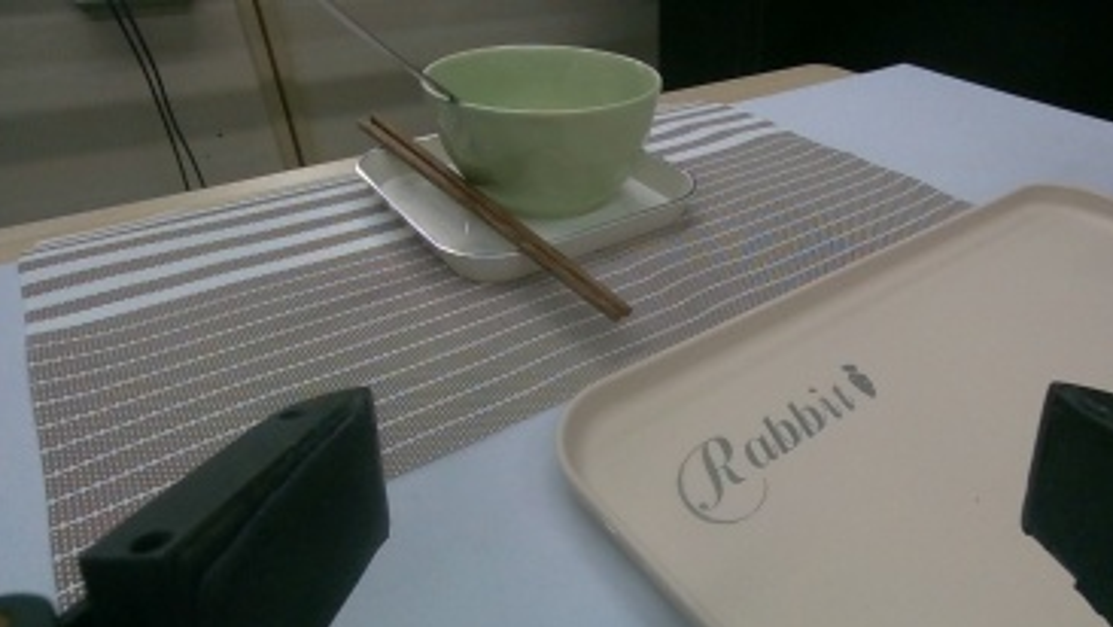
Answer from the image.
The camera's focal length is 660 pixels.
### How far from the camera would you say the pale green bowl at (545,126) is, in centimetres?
Depth: 29.4 centimetres.

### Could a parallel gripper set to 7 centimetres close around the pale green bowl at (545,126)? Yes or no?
no

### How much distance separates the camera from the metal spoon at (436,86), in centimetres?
31.0 centimetres, roughly.

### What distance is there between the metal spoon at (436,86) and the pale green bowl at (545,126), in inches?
2.4 inches or so.

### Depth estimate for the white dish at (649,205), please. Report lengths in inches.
About 14.5 inches.

